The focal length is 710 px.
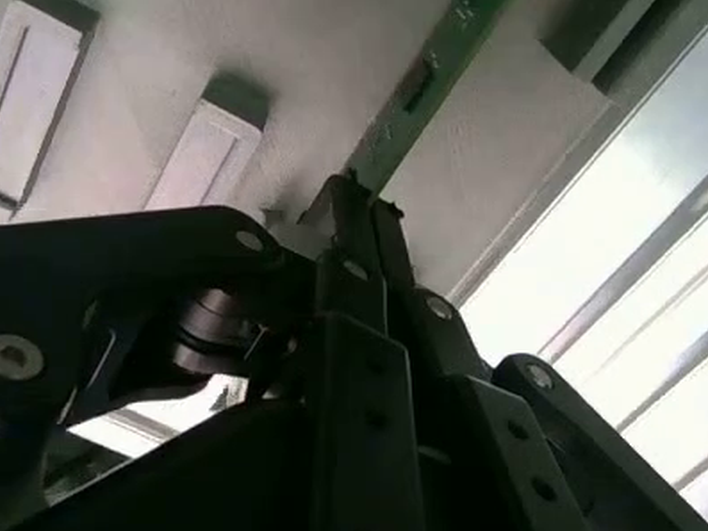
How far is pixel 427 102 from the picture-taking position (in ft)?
0.529

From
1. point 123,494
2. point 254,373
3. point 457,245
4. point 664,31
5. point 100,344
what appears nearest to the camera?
point 123,494

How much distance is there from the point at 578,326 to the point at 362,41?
116 mm

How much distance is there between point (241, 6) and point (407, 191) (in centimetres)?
6.5

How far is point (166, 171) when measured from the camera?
7.01 inches

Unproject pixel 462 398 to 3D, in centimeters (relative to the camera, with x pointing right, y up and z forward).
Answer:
(1.5, -1.9, 10.3)

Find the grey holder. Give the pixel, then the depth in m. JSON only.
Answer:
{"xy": [214, 147], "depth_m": 0.174}

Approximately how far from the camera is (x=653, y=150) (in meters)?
0.197

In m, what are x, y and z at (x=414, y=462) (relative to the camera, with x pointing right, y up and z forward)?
(0.007, -0.023, 0.083)

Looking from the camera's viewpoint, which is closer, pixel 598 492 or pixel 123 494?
pixel 123 494

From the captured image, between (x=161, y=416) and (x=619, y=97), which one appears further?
(x=161, y=416)

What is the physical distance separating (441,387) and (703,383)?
169 mm

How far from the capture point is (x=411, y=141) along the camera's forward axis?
0.526 feet

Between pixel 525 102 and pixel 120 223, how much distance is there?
11.6 cm

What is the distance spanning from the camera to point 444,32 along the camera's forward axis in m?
0.165

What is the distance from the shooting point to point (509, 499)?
83mm

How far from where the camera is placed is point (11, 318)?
7.6 cm

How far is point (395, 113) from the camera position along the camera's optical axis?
17.1cm
